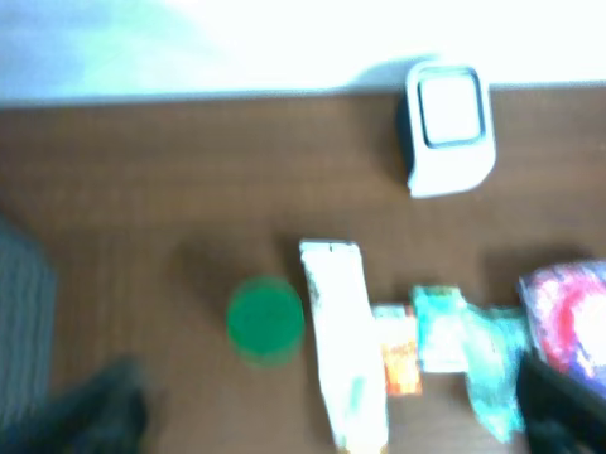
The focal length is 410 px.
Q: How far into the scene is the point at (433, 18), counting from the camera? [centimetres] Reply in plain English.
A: Along the camera's viewing axis, the point at (433, 18) is 40.1 centimetres out.
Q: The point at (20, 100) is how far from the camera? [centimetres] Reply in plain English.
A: Along the camera's viewing axis, the point at (20, 100) is 47.9 centimetres out.
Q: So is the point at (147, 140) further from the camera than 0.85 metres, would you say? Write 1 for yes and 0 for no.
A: 0
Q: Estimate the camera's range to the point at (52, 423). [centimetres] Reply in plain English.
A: In camera coordinates, the point at (52, 423) has a depth of 6.6 centimetres.
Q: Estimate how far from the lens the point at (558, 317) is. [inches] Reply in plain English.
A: The estimated depth of the point at (558, 317) from the camera is 15.1 inches.
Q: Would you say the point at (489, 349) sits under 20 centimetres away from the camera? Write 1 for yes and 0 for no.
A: 0
